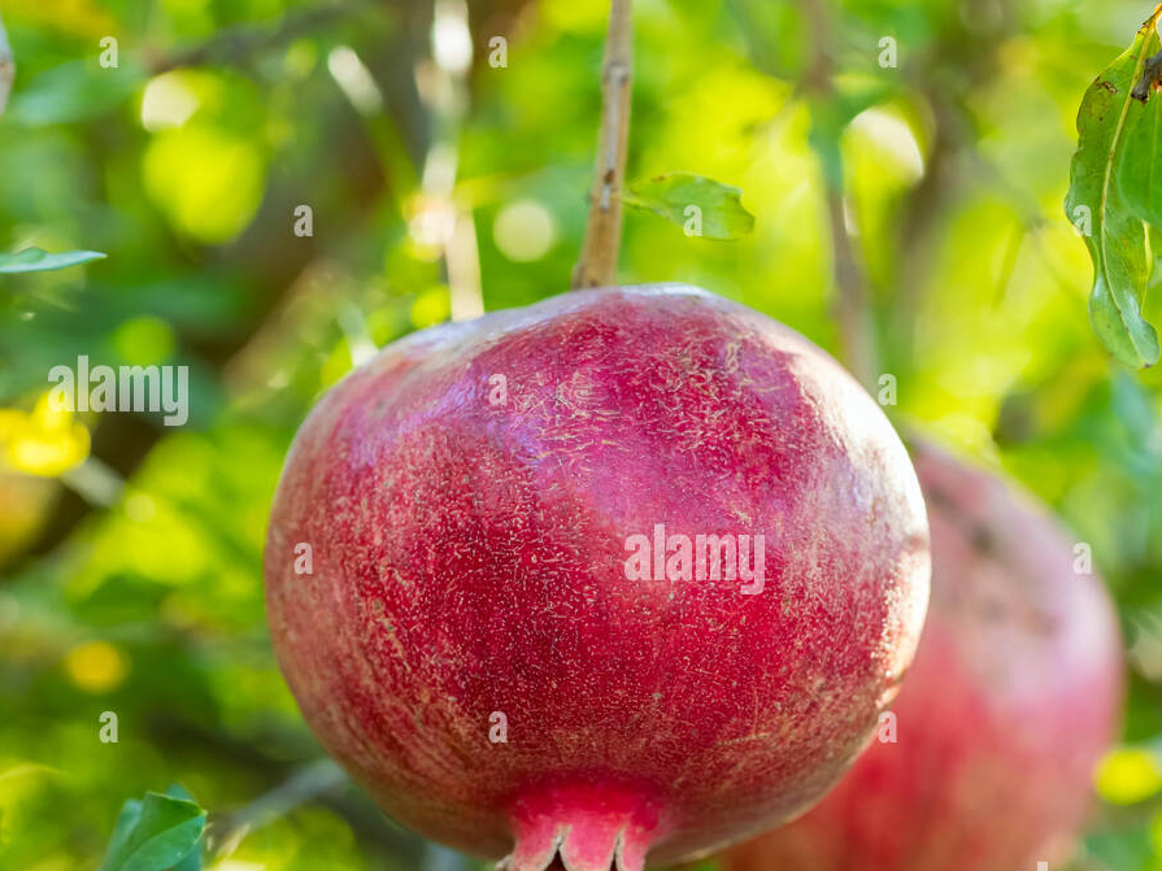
- What depth does the camera see the green leaf at (x=1126, y=197) at?
Options: 381 mm | 125 mm | 666 mm | 218 mm
- 381 mm
